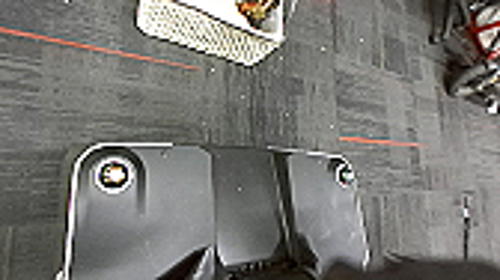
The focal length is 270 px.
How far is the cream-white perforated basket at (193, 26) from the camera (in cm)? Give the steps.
Real size ≈ 41.3 cm
Edges: (137, 19), (284, 38)
Size in the image = √((284 - 137)² + (38 - 19)²) = 148 px
Distance = focal length × real size / size in the image = 270 × 41.3 / 148 = 75.3 cm
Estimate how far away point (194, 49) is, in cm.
83.5
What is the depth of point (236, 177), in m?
0.586
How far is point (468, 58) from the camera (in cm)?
175.1
